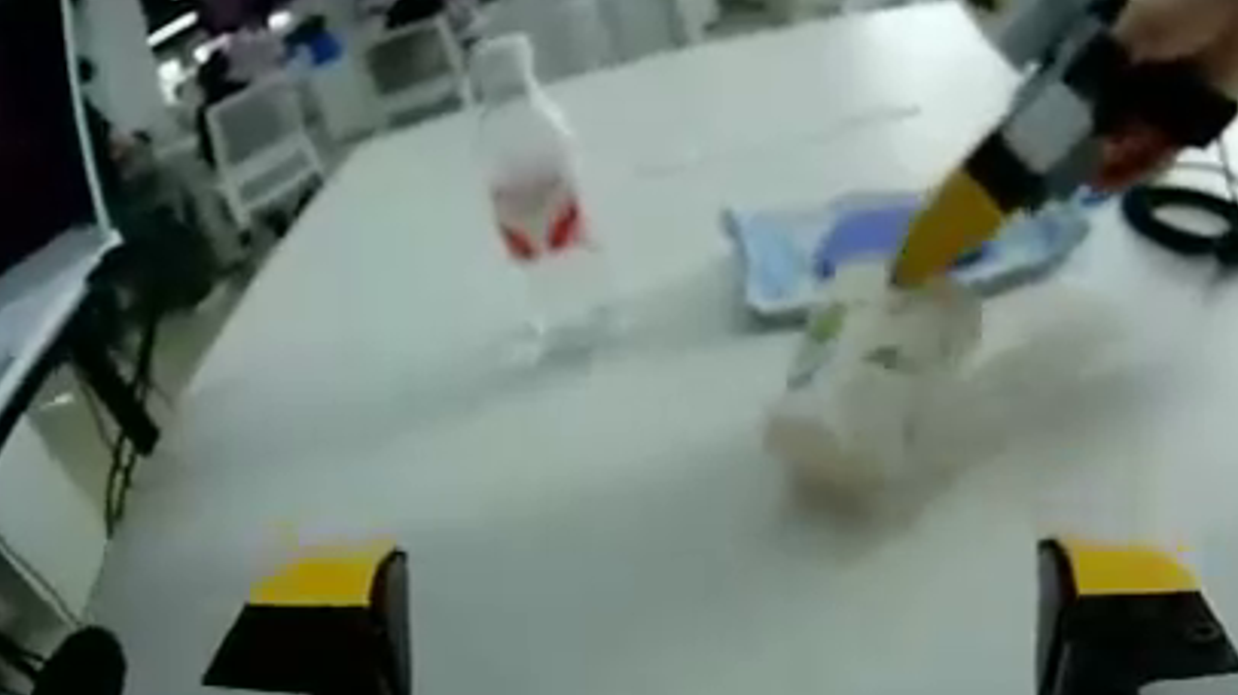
Hey, how wide's the bottle at pixel (529, 153) in cm? Answer in JSON. Answer: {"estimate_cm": 4.5}
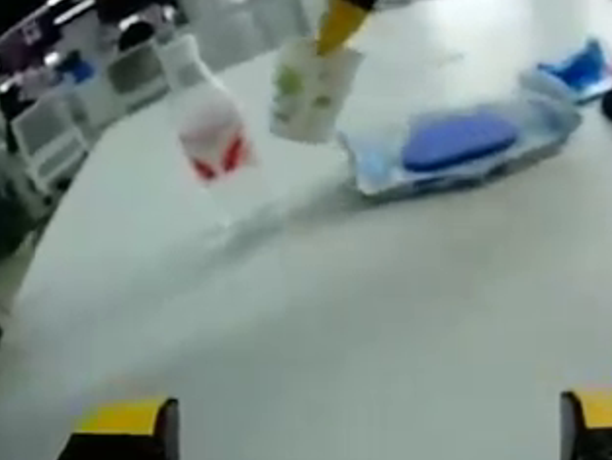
Hey, how wide's the paper cup at pixel (309, 83) in cm? Answer in JSON. Answer: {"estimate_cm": 5.7}
